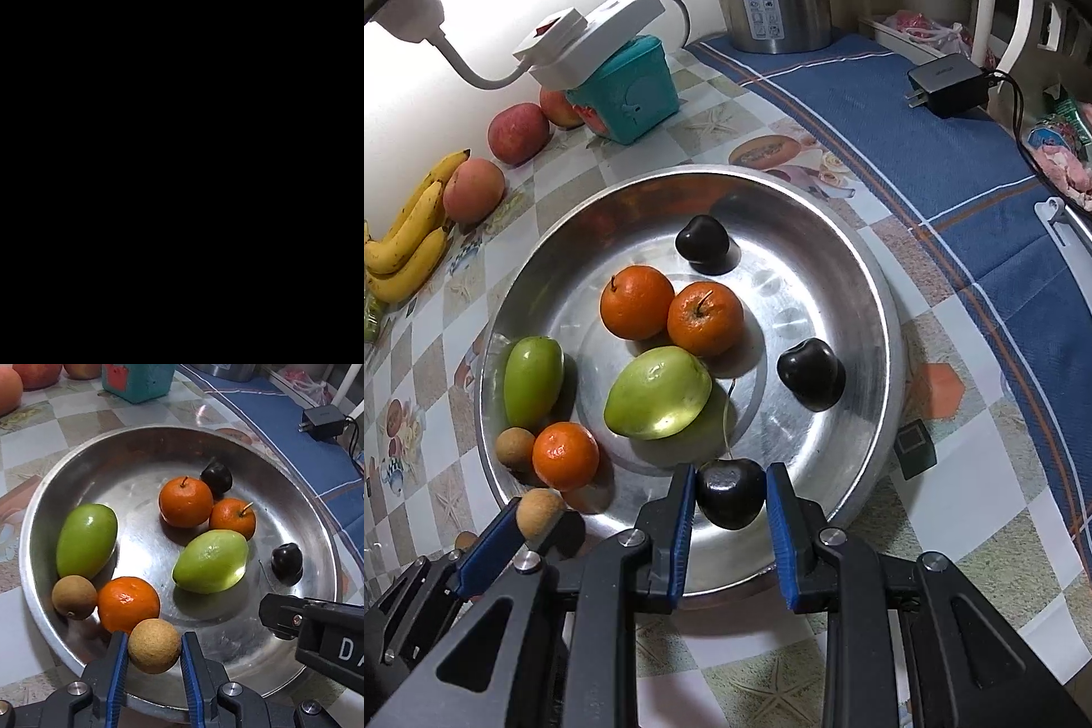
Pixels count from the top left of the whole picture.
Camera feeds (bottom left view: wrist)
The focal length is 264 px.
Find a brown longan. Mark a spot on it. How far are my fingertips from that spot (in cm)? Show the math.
Where the fingertips would meet: at (150, 637), depth ~ 13.1 cm
Brown longan: at (74, 597), depth ~ 13.7 cm
Forward = object depth - fingertip depth = 13.7 - 13.1 = 0.6 cm
Right of the fingertips ~ -4.1 cm
Down from the fingertips ~ -2.0 cm
Distance = sqrt(forward**2 + right**2 + down**2) = sqrt(0.6**2 + (-4.1)**2 + (-2.0)**2) = 4.6 cm
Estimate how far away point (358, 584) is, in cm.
20.7
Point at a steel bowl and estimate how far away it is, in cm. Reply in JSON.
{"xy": [314, 520], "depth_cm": 19.4}
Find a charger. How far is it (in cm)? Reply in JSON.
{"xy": [325, 419], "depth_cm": 28.8}
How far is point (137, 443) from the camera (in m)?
0.213
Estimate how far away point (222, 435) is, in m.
0.220
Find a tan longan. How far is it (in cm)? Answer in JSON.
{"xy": [154, 645], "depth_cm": 10.8}
